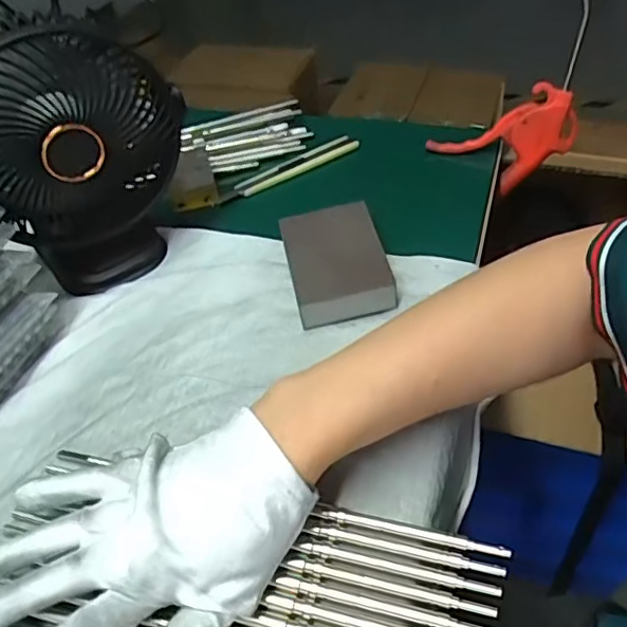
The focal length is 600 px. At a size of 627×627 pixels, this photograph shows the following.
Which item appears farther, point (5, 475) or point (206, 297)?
point (206, 297)

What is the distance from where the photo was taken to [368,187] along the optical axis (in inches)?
23.45

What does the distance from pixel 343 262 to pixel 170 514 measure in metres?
0.213

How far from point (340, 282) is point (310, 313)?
0.030 metres

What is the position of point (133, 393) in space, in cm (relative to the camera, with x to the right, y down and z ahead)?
(-11.8, 5.3, 40.1)

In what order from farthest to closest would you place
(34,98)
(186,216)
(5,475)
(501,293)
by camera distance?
(186,216)
(34,98)
(5,475)
(501,293)

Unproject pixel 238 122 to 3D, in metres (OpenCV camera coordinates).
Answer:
(-0.078, -0.199, 0.637)

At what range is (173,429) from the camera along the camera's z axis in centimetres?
38.0

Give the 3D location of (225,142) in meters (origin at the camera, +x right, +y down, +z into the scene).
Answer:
(-0.087, -0.170, 0.610)

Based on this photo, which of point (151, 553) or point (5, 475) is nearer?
point (151, 553)

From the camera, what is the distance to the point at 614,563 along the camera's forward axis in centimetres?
81.9

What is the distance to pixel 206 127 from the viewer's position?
2.066 feet

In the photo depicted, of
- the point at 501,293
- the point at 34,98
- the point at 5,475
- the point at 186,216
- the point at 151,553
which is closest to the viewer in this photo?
the point at 151,553

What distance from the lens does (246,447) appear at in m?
0.296

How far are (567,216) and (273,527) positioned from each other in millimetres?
682

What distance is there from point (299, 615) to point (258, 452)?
0.080m

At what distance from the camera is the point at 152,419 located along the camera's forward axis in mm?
389

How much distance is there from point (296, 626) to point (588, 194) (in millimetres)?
689

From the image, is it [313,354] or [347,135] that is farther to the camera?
[347,135]

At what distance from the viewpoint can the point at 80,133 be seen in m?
0.406

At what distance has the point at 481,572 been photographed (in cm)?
28.7

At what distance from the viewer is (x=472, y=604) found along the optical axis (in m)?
0.278

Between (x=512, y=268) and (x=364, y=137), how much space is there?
30.7 cm
